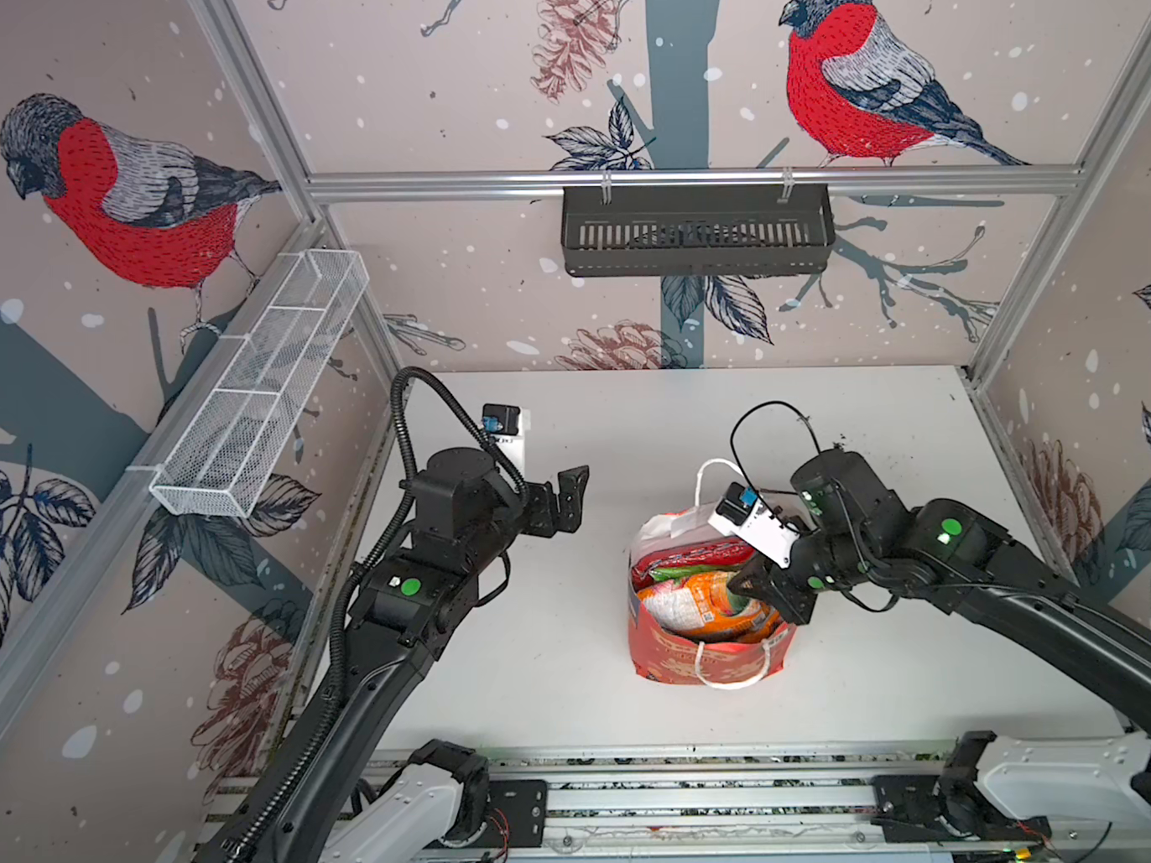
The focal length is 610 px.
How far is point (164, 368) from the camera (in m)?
0.712
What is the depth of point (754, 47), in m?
0.842
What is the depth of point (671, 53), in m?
0.842
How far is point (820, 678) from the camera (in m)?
0.859
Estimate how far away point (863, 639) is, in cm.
89.3
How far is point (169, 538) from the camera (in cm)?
71.5
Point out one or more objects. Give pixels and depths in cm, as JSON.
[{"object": "white wire mesh shelf", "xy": [257, 407], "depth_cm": 77.3}, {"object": "horizontal aluminium frame bar", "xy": [704, 194], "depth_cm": 93.2}, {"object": "black hanging basket", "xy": [671, 231], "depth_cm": 107.7}]
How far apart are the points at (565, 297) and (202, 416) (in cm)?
61.1
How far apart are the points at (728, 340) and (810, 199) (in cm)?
34.7
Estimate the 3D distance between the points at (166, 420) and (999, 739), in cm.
98.5
